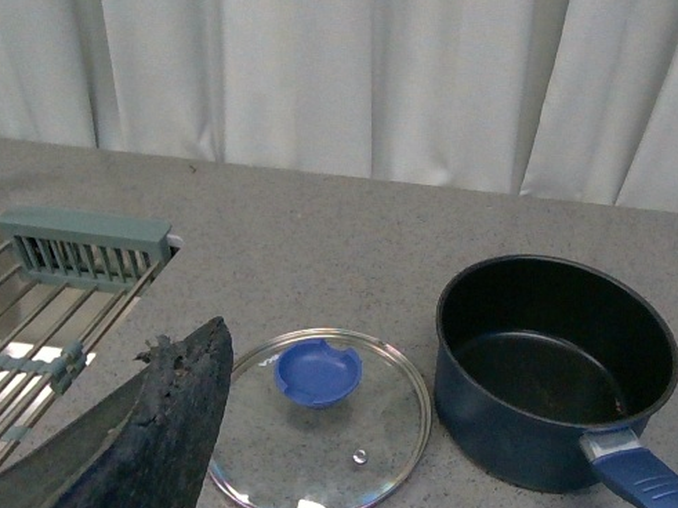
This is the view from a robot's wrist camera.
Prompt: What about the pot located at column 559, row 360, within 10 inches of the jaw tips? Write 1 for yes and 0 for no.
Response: 0

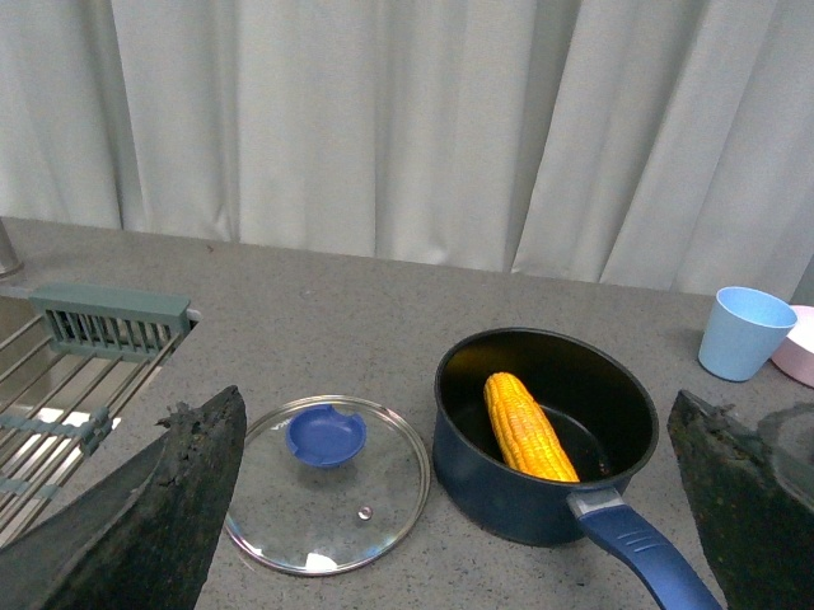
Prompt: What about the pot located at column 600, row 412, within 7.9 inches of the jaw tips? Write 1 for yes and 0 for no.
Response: 0

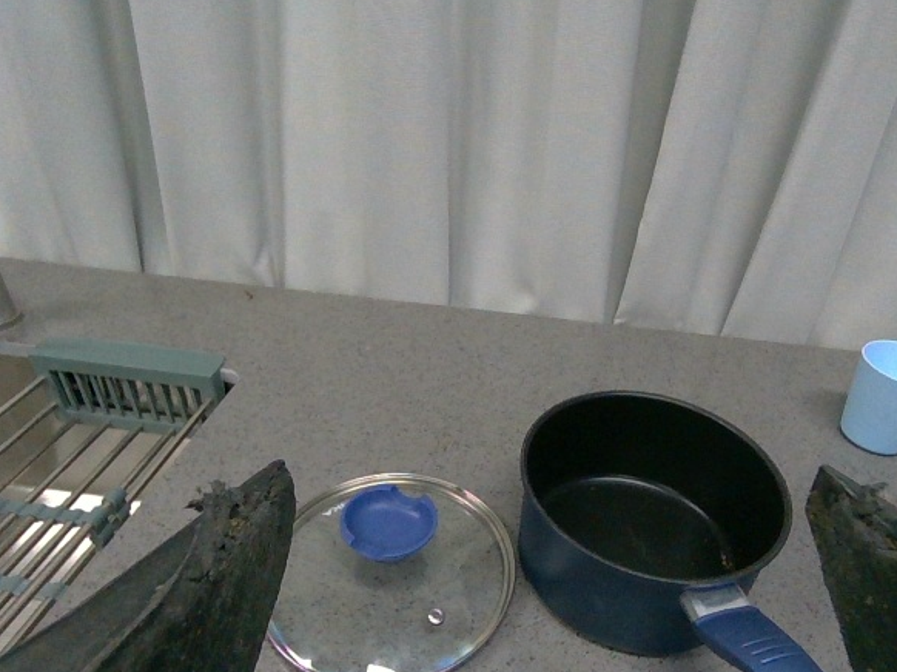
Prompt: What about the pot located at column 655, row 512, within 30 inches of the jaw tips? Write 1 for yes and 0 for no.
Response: 1

